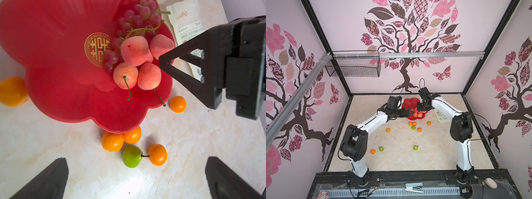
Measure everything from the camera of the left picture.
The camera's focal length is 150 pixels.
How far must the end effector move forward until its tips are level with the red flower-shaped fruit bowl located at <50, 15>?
0.164 m.
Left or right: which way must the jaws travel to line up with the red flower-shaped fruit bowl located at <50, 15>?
Left.
